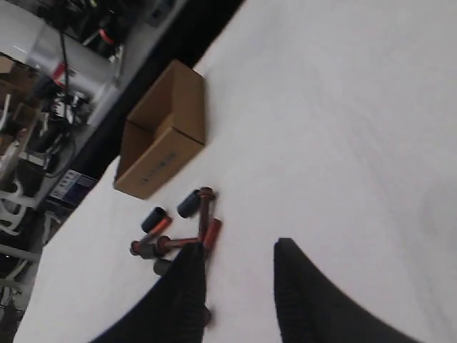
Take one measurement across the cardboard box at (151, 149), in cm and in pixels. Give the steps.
Actual size ≈ 20.1 cm
Opposite edges: (119, 190), (204, 82)
Size in the image = √((204 − 119)² + (190 − 82)²) = 137 px
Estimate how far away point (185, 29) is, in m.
0.616
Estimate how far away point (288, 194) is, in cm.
30.3
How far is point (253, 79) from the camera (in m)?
0.441
